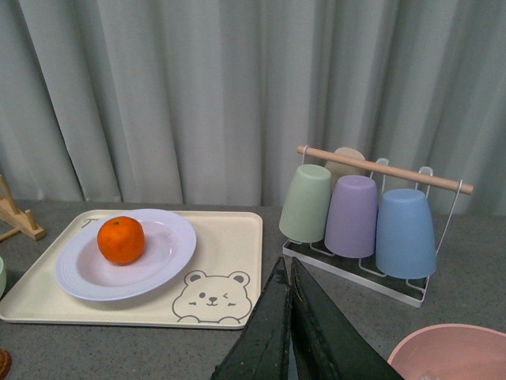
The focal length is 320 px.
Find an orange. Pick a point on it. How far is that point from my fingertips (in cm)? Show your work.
Where the fingertips would meet: pixel (278, 264), depth ≈ 10.0 cm
Orange: pixel (120, 237), depth ≈ 49.8 cm
Forward = object depth - fingertip depth = 49.8 - 10.0 = 39.8 cm
Right of the fingertips ≈ -21.9 cm
Down from the fingertips ≈ 4.6 cm
Straight-line distance = √(forward² + right² + down²) = √(39.8² + (-21.9)² + 4.6²) = 45.7 cm
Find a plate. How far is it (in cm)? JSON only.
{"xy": [84, 275], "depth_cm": 48.7}
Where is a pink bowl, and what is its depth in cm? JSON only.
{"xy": [454, 351], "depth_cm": 31.8}
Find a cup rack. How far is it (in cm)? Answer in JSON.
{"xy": [360, 271], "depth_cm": 50.6}
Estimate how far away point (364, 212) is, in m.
0.44
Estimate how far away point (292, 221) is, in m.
0.49
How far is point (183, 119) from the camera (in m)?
0.62
